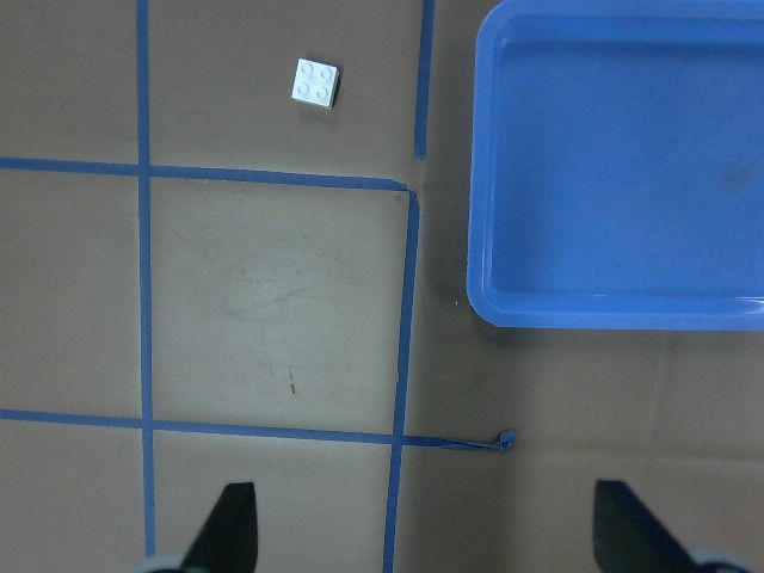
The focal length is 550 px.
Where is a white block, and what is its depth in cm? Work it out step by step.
Location: (314, 88)
Edges: (295, 78), (334, 87)
Size in the image = sqrt((334 - 295)^2 + (87 - 78)^2) = 40 px
Physical size ≈ 3.5 cm
Distance from the camera = focal length * physical size / size in the image = 550 * 3.5 / 40 = 48.1 cm
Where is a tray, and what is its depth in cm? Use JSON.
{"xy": [616, 205], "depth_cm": 48.4}
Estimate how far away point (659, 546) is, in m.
0.112
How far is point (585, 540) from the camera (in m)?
0.546
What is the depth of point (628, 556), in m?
0.125
